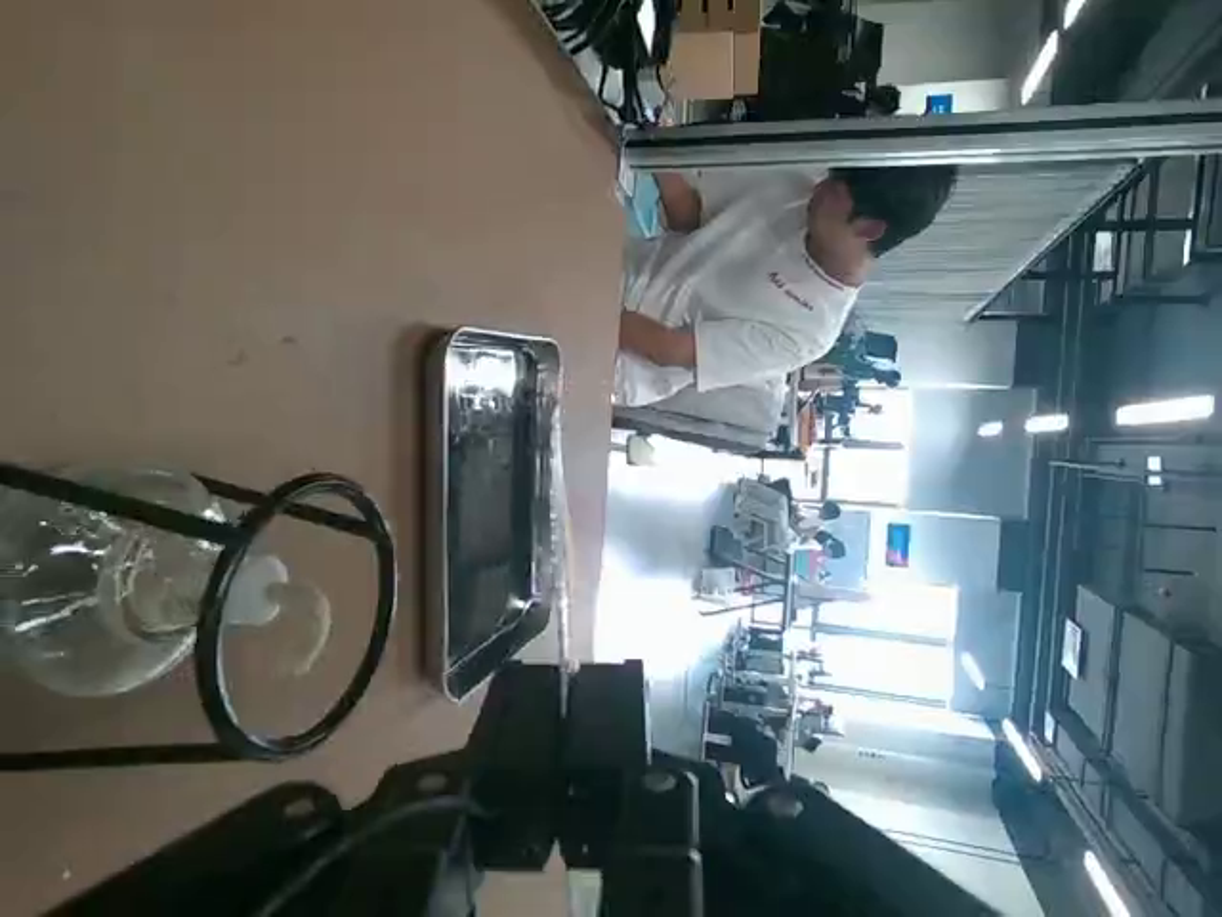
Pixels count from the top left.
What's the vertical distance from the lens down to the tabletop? Around 27.1cm.
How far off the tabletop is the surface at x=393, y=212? Around 0.0cm.
